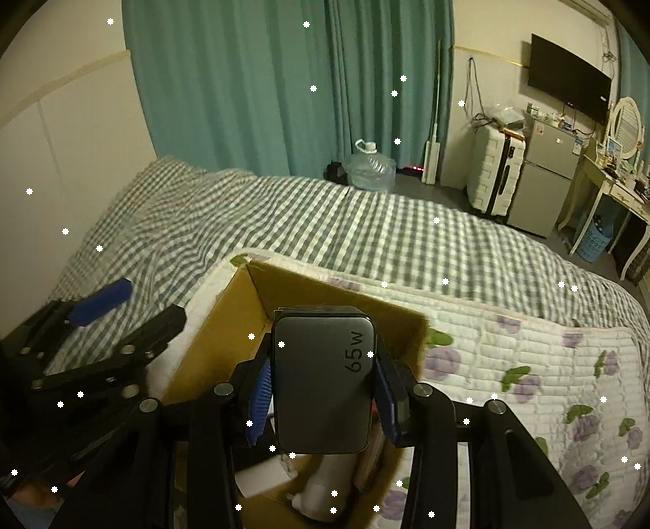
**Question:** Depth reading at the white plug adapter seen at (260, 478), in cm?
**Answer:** 16.3 cm

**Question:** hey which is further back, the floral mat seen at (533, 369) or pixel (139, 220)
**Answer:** Pixel (139, 220)

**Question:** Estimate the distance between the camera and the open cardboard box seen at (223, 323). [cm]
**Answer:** 22.8 cm

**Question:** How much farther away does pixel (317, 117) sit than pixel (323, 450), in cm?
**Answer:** 155.1 cm

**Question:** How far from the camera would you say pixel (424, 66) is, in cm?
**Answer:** 136.0 cm

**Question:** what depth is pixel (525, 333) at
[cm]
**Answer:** 24.8 cm

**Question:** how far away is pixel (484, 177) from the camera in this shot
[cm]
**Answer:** 132.7 cm

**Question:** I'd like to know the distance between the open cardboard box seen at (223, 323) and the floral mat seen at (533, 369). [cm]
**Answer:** 37.6 cm

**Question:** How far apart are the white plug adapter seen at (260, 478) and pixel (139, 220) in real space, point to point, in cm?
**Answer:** 53.8 cm

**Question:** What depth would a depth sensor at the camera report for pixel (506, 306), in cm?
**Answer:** 27.6 cm

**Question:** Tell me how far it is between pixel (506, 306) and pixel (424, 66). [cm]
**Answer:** 190.7 cm

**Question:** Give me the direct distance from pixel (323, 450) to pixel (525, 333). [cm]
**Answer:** 30.1 cm

